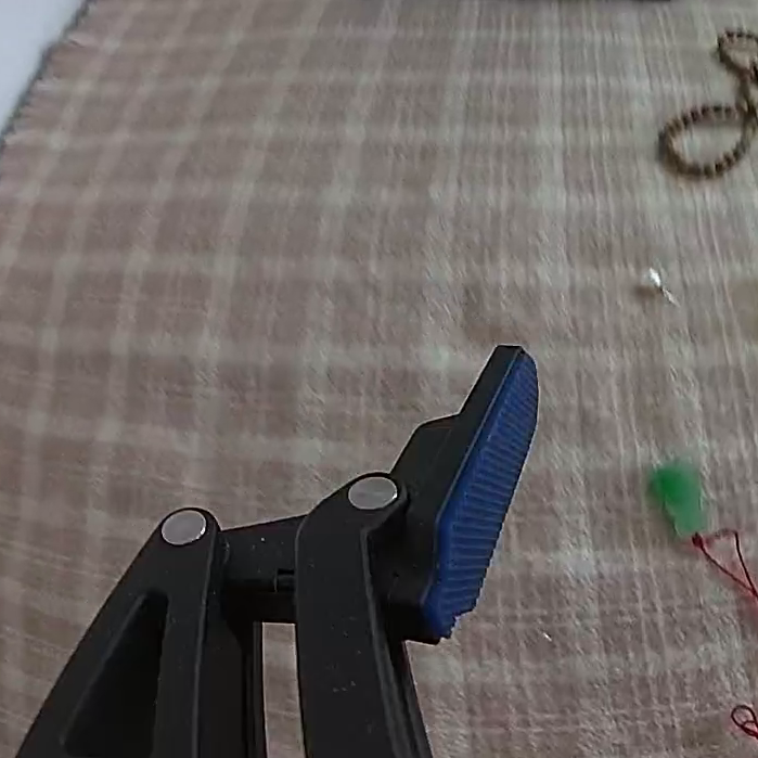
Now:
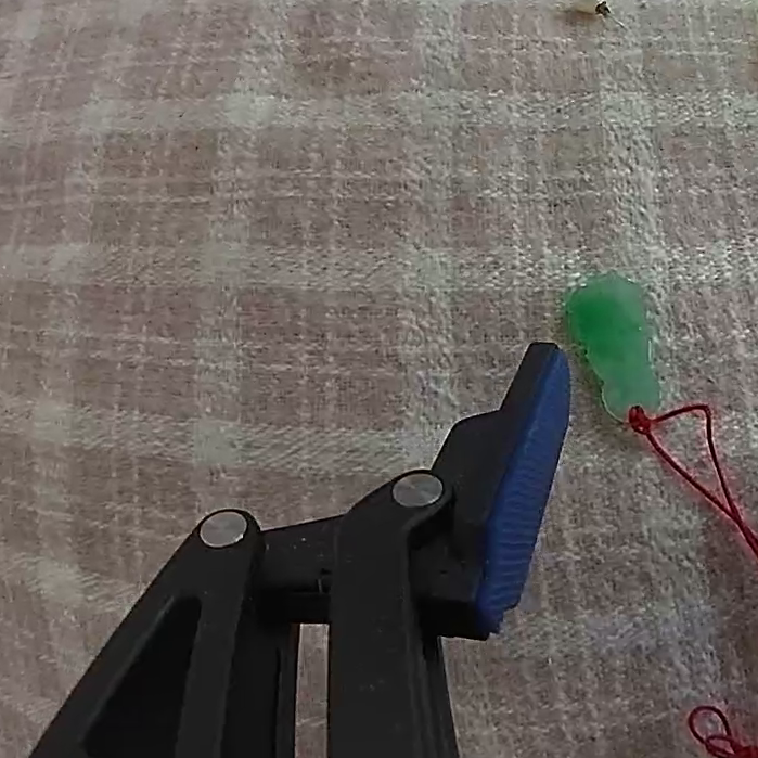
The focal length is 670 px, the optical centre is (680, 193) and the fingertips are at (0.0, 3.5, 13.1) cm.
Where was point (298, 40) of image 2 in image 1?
[461, 310]
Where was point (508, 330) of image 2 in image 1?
[617, 491]
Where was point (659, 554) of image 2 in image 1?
[711, 615]
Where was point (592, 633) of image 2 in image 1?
[673, 661]
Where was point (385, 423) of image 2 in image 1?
[548, 548]
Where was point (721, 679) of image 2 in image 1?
[749, 689]
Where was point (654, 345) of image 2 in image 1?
[703, 497]
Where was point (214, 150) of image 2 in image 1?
[418, 386]
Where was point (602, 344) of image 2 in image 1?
[673, 497]
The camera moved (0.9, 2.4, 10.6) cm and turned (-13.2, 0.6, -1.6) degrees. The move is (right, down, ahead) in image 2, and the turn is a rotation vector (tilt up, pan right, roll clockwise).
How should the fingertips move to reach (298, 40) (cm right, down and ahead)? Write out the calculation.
Same point in image 1: (461, 310)
Lens distortion: too large to triangulate
Estimated depth ≈ 15.1 cm
Right of the camera ≈ -9.9 cm
Down from the camera ≈ -4.0 cm
Offset = (right, down, depth) − fingertips = (-9.9, -4.0, 15.1) − (0.0, 3.5, 13.1) = (-9.9, -7.5, 2.0) cm
Would closing now pinch that exact spot? no
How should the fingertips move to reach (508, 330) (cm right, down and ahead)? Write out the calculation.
Same point in image 1: (617, 491)
Lens distortion: large, but it has little effect on this depth
Corrected for the turn = (617, 491) rotated by (13.2, -0.6, 1.6) degrees = (609, 319)
Disparity in x = 609 − 508 = 101 px
Pixels from centre = 609 − 680 = -71 px
Depth = (focal length × move right − pixels from centre × move ahead) ÷ disparity = (670 × 0.9 − (-71) × 10.6) ÷ 101 = (603 − (-752.6)) ÷ 101 = 1355.6 ÷ 101 = 13.4 cm
Right of the camera ≈ -3.6 cm
Down from the camera ≈ 2.9 cm
Offset = (right, down, depth) − fingertips = (-3.6, 2.9, 13.4) − (0.0, 3.5, 13.1) = (-3.6, -0.6, 0.3) cm
Would closing now pinch that exact spot? maybe
